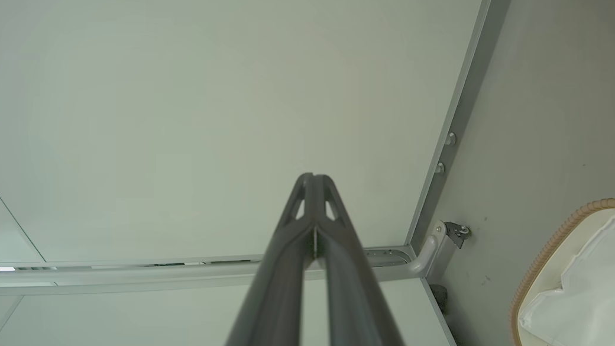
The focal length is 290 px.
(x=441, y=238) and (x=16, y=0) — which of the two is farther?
(x=441, y=238)

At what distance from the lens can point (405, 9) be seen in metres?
0.56

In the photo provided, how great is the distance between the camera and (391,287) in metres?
0.83

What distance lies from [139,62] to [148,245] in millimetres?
556

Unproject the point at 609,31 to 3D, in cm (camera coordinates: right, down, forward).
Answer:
(45.0, -20.9, 40.0)

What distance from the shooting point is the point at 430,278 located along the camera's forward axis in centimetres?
97.0

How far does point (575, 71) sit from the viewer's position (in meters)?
0.46

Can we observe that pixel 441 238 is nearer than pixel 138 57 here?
No

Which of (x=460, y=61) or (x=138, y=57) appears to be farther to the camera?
(x=460, y=61)

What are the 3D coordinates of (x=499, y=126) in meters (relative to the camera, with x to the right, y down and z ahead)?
(0.428, -0.103, 0.639)

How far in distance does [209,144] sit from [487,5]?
67.7 centimetres

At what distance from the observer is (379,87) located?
2.152 ft

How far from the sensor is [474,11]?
1.882 feet

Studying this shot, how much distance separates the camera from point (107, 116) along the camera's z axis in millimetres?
622

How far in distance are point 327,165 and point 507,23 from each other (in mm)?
512

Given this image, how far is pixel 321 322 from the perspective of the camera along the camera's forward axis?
74.8cm

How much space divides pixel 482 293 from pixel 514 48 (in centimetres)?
57.4
